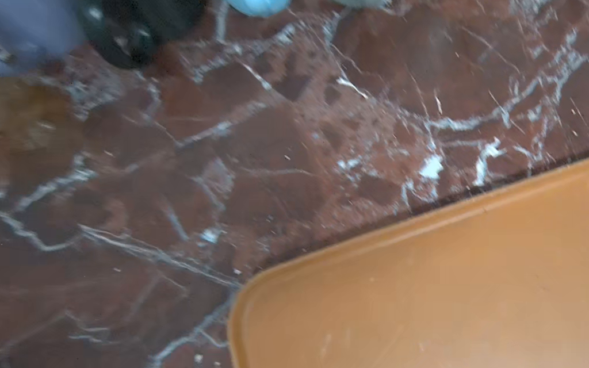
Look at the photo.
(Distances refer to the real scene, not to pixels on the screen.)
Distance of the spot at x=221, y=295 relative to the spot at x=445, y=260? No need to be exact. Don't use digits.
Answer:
Six inches.
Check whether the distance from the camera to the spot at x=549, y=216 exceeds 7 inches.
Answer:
Yep.
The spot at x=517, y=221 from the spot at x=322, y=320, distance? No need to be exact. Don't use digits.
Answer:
Six inches.
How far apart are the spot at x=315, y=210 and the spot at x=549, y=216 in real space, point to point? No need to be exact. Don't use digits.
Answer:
Seven inches.
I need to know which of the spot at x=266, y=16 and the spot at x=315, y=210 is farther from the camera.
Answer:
The spot at x=266, y=16.
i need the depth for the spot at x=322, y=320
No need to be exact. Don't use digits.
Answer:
Eleven inches.
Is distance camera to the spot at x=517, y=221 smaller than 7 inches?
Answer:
Nope.
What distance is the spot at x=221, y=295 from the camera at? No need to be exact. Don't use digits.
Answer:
Twelve inches.
